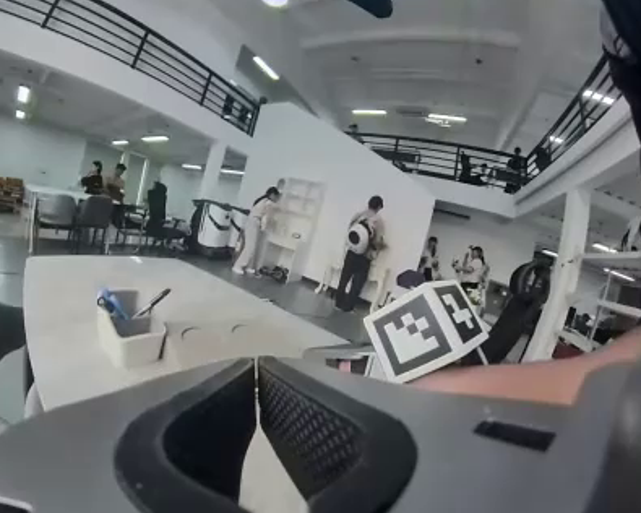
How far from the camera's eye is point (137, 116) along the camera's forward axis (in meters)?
3.39

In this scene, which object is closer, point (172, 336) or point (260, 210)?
point (172, 336)

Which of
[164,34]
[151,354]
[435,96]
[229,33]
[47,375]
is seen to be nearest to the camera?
[47,375]

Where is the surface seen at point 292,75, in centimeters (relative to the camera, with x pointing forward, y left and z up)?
(553.0, 48.8, 478.8)

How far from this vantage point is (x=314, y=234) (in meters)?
4.46

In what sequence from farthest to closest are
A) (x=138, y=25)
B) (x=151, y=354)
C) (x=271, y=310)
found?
(x=138, y=25) > (x=271, y=310) > (x=151, y=354)

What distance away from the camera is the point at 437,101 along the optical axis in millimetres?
6261

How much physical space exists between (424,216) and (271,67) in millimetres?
4877

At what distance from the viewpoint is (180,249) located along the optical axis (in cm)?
387.1

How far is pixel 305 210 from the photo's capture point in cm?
445.9

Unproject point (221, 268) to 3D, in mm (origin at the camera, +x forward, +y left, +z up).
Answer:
(3726, 1574, -219)

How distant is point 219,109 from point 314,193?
108.09 inches

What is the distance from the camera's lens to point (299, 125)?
14.701 feet

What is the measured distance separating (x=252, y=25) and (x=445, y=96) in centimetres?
533.9

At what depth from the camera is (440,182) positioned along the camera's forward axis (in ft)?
15.62

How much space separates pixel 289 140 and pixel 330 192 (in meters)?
1.41

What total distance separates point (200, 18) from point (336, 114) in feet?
18.73

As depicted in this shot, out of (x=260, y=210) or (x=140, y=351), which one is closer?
(x=140, y=351)

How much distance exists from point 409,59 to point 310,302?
6.08 meters

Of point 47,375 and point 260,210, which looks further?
point 260,210

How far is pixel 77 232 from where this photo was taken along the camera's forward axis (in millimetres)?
2088

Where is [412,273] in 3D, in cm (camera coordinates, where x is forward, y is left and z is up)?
(374.6, -137.9, -26.0)

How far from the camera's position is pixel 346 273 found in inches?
145.70
